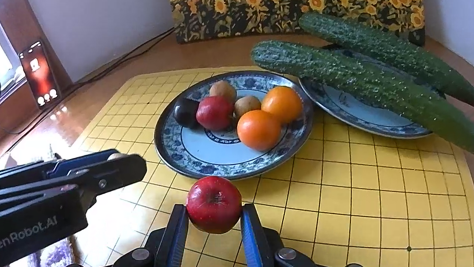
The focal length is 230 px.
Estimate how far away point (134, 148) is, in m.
0.232
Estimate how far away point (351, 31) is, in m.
0.202
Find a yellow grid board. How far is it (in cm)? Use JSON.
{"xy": [392, 206], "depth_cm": 12.4}
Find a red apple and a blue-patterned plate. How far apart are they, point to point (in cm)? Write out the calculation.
Red apple: pixel (214, 201), depth ≈ 11.0 cm
Blue-patterned plate: pixel (201, 152), depth ≈ 19.7 cm
Offset in the image plane ≈ 2.6 cm
Depth offset = 19.7 - 11.0 = 8.7 cm
Straight-line distance = √(offset in the image plane² + depth offset²) = √(2.6² + 8.7²) = 9.1 cm
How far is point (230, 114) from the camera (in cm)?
19.6
